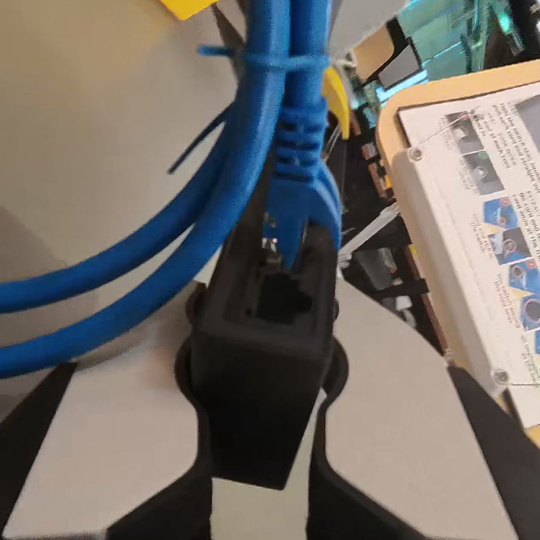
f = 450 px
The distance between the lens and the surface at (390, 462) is 7 centimeters.
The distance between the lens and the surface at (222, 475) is 10 centimeters.
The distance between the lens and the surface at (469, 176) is 40 centimeters.
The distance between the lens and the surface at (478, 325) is 34 centimeters.
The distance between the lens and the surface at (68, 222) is 18 centimeters.
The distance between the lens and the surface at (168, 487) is 6 centimeters.
